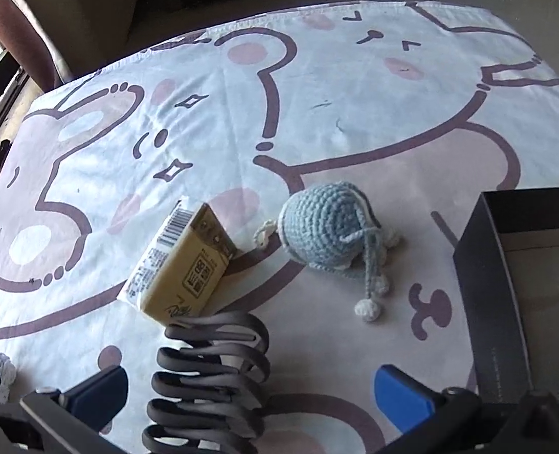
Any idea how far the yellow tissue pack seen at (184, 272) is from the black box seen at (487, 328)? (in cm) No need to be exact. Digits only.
18
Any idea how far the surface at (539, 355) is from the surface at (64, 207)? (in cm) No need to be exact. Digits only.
42
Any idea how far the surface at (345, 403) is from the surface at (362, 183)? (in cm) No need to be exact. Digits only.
16
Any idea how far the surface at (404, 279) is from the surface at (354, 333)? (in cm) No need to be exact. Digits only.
5
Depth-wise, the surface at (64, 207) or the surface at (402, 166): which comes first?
surface at (402, 166)
